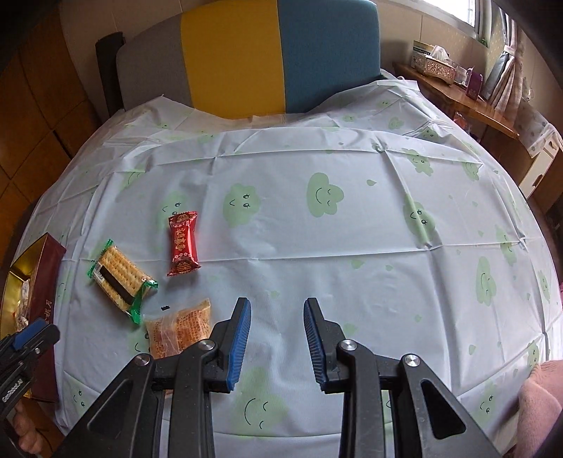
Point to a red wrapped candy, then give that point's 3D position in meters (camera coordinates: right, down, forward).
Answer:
(183, 242), at (-0.097, -0.003, 0.211)

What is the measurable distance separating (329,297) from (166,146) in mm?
375

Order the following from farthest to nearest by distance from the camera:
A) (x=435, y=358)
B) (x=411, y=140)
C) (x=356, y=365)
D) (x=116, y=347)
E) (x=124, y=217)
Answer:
(x=411, y=140), (x=124, y=217), (x=116, y=347), (x=435, y=358), (x=356, y=365)

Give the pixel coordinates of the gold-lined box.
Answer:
(46,267)

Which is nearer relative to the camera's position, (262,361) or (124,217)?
(262,361)

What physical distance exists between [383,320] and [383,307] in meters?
0.012

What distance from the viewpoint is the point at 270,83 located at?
2.091 feet

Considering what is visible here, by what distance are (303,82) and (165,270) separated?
2.574 ft

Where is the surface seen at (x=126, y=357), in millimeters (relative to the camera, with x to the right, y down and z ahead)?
(-156, 115, 162)

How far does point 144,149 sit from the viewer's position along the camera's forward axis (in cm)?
35.8

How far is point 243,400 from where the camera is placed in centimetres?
14.5

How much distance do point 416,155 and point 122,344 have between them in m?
0.480

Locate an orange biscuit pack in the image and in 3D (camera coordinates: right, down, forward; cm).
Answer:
(179, 327), at (-8.3, 7.0, 16.3)

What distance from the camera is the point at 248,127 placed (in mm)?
669

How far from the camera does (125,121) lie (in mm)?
516

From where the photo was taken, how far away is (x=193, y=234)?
9.01 inches

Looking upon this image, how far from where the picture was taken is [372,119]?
50.3 cm

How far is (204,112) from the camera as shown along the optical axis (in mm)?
685

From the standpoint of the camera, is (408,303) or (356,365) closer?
(356,365)

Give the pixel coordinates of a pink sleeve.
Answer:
(542,398)

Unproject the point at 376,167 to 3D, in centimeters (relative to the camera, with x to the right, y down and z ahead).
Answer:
(14.0, -11.1, 26.6)
